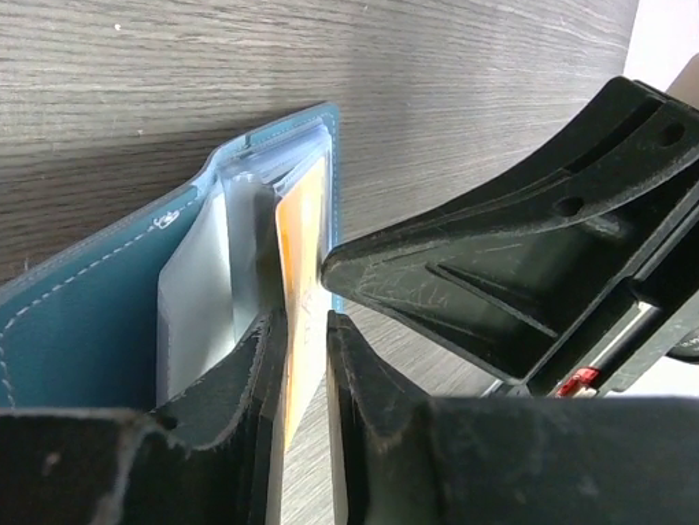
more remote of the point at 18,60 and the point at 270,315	the point at 270,315
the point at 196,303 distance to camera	142 millimetres
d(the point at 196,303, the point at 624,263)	126 millimetres
